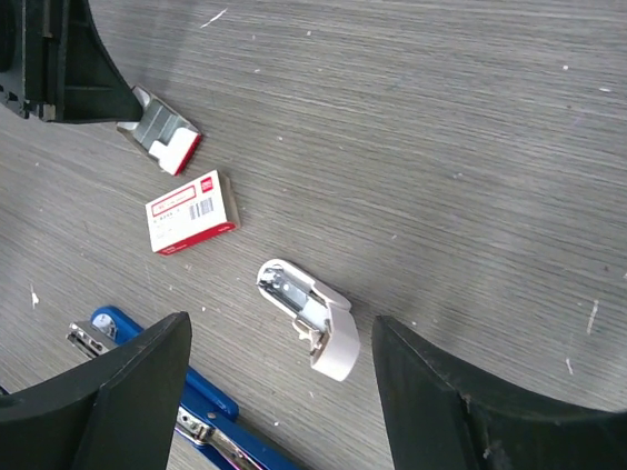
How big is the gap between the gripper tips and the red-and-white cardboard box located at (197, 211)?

It measures 17.2 centimetres.

